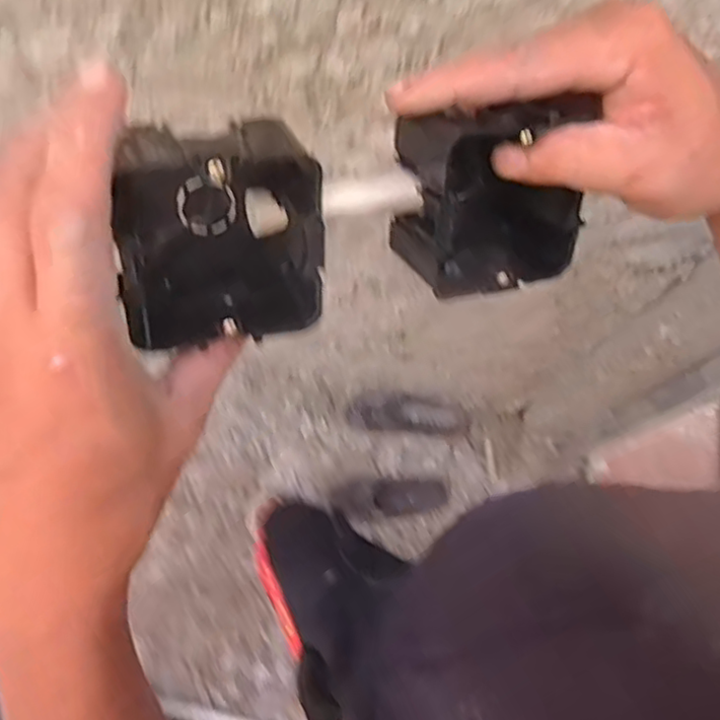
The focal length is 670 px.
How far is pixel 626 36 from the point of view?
0.243 m

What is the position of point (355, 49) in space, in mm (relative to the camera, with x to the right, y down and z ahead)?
(-3, -229, 496)

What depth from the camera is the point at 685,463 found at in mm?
1369

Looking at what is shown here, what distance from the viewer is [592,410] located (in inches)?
44.67

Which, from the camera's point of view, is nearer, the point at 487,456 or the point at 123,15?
the point at 123,15

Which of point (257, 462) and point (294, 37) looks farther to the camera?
point (257, 462)

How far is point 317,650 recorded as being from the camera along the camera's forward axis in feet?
2.174

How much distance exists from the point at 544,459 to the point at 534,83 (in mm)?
1276

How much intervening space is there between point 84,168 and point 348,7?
332mm

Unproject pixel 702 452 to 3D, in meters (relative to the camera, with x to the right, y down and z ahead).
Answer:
(0.687, 0.186, 1.353)

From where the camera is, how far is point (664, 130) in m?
0.249

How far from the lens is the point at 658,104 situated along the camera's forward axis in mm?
249

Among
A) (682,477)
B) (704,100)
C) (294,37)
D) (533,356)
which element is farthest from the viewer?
(682,477)

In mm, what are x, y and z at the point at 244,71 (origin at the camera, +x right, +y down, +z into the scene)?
(-93, -232, 542)

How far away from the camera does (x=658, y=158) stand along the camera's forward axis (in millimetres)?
250

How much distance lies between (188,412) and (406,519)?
122.2cm

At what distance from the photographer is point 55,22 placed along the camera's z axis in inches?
20.59

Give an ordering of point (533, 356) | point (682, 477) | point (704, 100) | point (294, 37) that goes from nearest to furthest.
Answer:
point (704, 100) → point (294, 37) → point (533, 356) → point (682, 477)

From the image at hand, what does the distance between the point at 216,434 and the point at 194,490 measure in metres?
0.128

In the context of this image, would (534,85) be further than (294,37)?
No

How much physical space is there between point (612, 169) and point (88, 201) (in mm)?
183

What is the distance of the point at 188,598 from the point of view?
1.428m

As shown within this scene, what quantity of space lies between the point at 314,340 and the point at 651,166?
1241 millimetres
